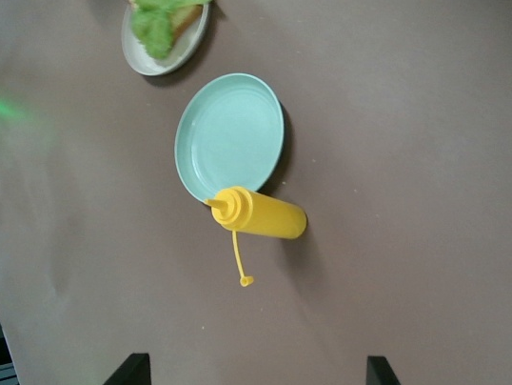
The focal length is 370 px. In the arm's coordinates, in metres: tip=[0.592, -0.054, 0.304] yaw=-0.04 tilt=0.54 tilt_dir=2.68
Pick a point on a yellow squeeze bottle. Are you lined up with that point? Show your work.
Yellow squeeze bottle: pixel (244, 211)
Going straight down, the gripper lands at: (399, 301)
Gap right in the image ≈ -0.117 m
Gap up in the image ≈ 0.096 m
Image right, in the arm's axes = (cos(yaw), sin(yaw)) = (cos(-0.04), sin(-0.04)) = (0.999, -0.040)
Image up, in the arm's axes = (-sin(yaw), cos(yaw)) = (0.040, 0.999)
Move = gap right · image right + gap up · image up = -0.117 · (0.999, -0.040) + 0.096 · (0.040, 0.999) = (-0.113, 0.101) m
Goal = tip + move = (0.592, -0.054) + (-0.113, 0.101) = (0.479, 0.047) m
Distance to move = √((-0.113)² + 0.101²) = 0.152 m
Lined up (within 0.02 m)? 0.152 ≥ 0.02, so no
